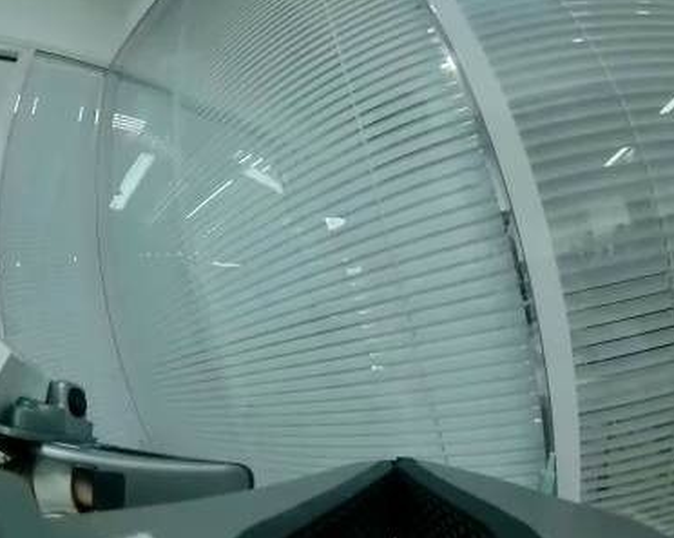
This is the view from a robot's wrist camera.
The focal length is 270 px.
The spot at (296, 390) is how far from the camera? (in millimetres) Format: JSON
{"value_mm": 455}
What's the depth of the spot at (399, 243) in this frame? (in millimetres) Format: JSON
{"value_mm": 362}
distance camera the spot at (511, 477)
(in millimetres) Format: JSON
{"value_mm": 268}
Would you say the spot at (455, 89) lies more than 200 mm from where the camera is? Format: JSON
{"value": true}
How much is the distance from the spot at (399, 243) to the spot at (296, 390)? (in millimetres) Format: JSON
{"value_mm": 306}
i need the depth for the spot at (406, 149)
(in millimetres) Format: JSON
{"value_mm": 357}
Is the spot at (502, 399) less than 200 mm away from where the picture was taken? Format: JSON
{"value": false}
Please compute the straight-line distance between the spot at (406, 149) and the spot at (511, 477). (in millimetres) Format: JSON
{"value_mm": 494}
